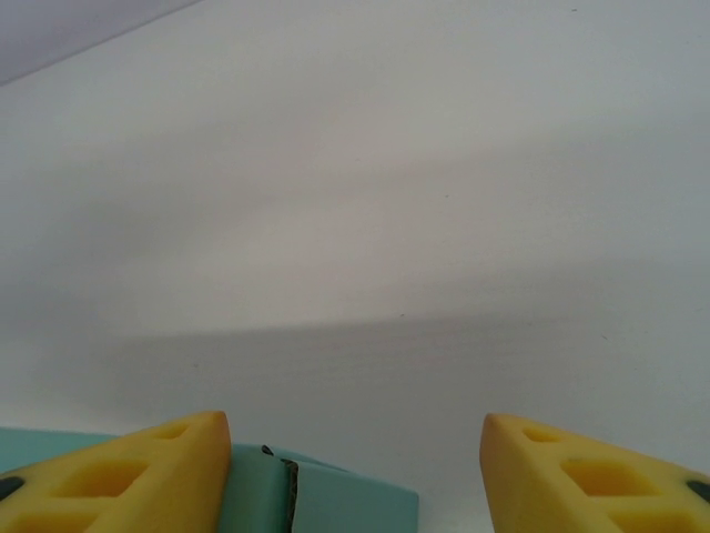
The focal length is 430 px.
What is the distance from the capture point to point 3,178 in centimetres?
45.0

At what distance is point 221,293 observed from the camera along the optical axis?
259mm

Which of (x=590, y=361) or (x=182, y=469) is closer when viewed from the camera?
(x=182, y=469)

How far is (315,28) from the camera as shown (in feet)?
1.16

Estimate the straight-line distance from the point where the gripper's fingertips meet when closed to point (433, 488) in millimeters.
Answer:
97

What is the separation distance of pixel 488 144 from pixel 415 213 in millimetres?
56

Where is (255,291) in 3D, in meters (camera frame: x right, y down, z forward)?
(-0.058, 0.015, 0.250)

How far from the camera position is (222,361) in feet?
0.77

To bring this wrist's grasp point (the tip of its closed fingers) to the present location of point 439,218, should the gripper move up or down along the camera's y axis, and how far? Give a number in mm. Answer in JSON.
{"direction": "up", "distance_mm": 60}

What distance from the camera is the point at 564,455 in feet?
0.24

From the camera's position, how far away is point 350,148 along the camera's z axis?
275 millimetres

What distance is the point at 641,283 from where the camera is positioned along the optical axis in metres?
0.17

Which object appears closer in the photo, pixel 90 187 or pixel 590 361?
pixel 590 361

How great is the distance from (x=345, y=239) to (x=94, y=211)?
0.24 metres

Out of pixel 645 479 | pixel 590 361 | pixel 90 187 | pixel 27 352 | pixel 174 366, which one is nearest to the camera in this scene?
pixel 645 479

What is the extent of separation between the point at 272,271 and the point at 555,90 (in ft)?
0.61

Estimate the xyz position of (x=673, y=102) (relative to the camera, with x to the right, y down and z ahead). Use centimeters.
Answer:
(15.2, -7.8, 20.6)

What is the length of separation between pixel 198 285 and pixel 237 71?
0.671ft

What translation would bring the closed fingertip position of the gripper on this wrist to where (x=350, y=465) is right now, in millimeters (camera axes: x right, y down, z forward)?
(-4, 50, 92)

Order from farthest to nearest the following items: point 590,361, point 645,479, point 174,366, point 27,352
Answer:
1. point 27,352
2. point 174,366
3. point 590,361
4. point 645,479

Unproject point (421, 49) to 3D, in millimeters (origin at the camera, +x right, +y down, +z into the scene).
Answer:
(43, -147, 292)

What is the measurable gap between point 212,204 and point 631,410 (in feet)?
0.87

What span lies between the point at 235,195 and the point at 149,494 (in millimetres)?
254

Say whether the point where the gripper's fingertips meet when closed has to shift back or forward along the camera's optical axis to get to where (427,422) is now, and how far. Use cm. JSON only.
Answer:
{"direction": "forward", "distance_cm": 8.8}

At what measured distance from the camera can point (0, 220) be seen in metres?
0.41

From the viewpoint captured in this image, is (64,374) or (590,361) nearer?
(590,361)

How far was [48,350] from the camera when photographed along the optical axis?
0.30 m
